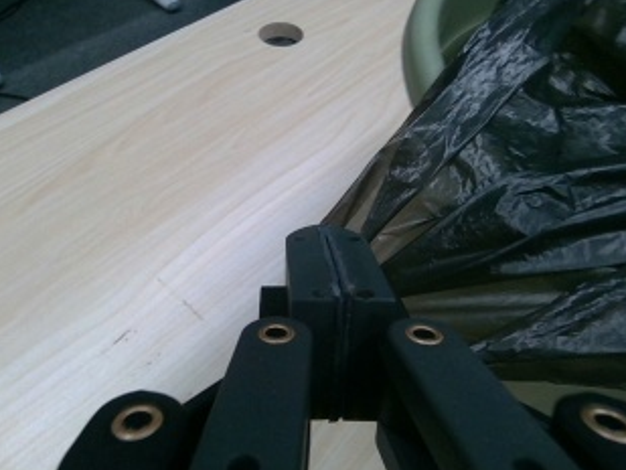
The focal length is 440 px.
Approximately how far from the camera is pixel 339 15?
1.684 feet

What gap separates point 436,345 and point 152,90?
1.360 ft

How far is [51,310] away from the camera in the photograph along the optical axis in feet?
0.911

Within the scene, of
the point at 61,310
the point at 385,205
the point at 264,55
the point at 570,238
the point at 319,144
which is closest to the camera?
the point at 570,238

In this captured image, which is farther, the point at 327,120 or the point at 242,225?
the point at 327,120

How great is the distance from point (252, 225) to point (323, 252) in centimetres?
22.7

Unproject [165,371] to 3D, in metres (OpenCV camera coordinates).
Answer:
(-0.090, 0.083, 0.262)

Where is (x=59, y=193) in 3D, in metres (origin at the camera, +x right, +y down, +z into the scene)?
(-0.200, -0.033, 0.333)

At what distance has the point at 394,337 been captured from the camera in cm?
7.4

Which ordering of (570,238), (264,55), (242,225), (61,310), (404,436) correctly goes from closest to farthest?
1. (404,436)
2. (570,238)
3. (61,310)
4. (242,225)
5. (264,55)

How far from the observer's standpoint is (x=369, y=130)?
0.401m

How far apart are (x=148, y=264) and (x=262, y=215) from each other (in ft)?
0.298

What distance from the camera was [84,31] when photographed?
1600 millimetres

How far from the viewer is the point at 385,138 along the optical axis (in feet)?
1.302

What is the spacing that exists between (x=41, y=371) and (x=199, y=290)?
4.18 inches

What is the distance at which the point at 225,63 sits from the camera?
0.445 m

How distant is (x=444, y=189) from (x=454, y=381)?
0.107 m

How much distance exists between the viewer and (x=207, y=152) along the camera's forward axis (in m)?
0.371

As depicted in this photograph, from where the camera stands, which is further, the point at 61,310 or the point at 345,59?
the point at 345,59

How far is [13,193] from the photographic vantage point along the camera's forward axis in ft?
1.082

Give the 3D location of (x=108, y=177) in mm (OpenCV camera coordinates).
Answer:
(-167, -47, 346)

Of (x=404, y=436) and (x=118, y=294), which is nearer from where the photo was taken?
(x=404, y=436)
